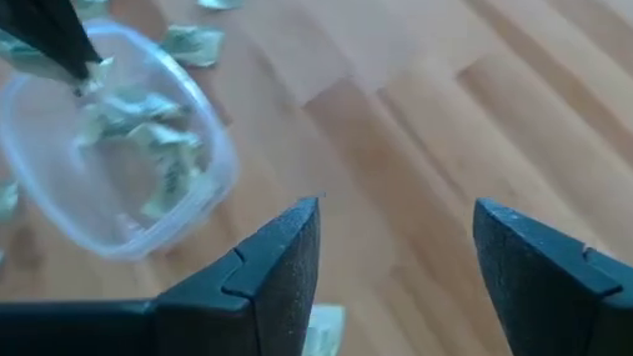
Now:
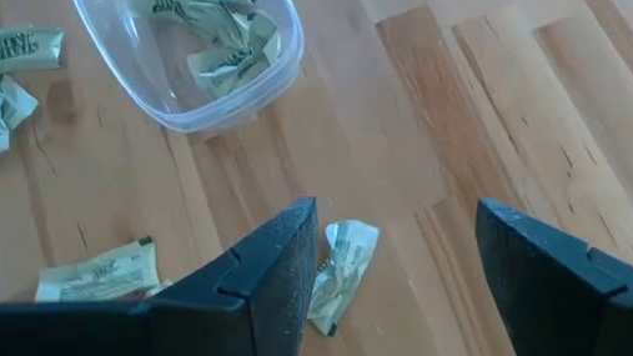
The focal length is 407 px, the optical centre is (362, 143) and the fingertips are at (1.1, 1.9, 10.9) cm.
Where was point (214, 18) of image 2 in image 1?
[152, 136]
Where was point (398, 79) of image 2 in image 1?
[335, 154]
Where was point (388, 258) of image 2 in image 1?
[357, 337]
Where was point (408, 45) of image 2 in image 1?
[338, 119]
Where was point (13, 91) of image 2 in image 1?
out of view
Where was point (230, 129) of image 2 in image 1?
[186, 237]
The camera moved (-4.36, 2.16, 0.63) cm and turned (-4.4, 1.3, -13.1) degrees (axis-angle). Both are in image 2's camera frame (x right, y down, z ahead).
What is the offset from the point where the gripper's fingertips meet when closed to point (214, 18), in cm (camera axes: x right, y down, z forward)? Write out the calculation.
Same point in image 1: (152, 136)
Lens distortion: small
Without the rotation = (152, 136) rotated by (4.4, -1.3, 13.1) degrees = (149, 55)
Disparity in x = 149 - 214 = -65 px
Pixels from centre = 149 - 362 = -213 px
Depth = (focal length * move right - pixels from centre * move ahead) / disparity = (407 * (-4.36) - (-213) * 0.63) / (-65) = (-1774.52 - (-134.19)) / (-65) = -1640.33 / (-65) = 25.2 cm
Right of the camera = (x - centre x) * depth / focal length = (214 - 362) * 25.2 / 407 = -9.2 cm
Down from the camera = (y - centre y) * depth / focal length = (18 - 143) * 25.2 / 407 = -7.7 cm
Offset = (right, down, depth) - fingertips = (-9.2, -7.7, 25.2) - (1.1, 1.9, 10.9) = (-10.3, -9.6, 14.3) cm
Between the fingers? no
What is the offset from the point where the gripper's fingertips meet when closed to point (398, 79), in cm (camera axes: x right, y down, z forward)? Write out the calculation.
Same point in image 1: (335, 154)
Lens distortion: small
Without the rotation = (335, 154) rotated by (4.4, -1.3, 13.1) degrees = (328, 116)
Disparity in x = 328 - 398 = -70 px
Pixels from centre = 328 - 362 = -34 px
Depth = (focal length * move right - pixels from centre * move ahead) / disparity = (407 * (-4.36) - (-34) * 0.63) / (-70) = (-1774.52 - (-21.42)) / (-70) = -1753.1 / (-70) = 25.0 cm
Right of the camera = (x - centre x) * depth / focal length = (398 - 362) * 25.0 / 407 = 2.2 cm
Down from the camera = (y - centre y) * depth / focal length = (79 - 143) * 25.0 / 407 = -3.9 cm
Offset = (right, down, depth) - fingertips = (2.2, -3.9, 25.0) - (1.1, 1.9, 10.9) = (1.1, -5.8, 14.1) cm
Between the fingers? no
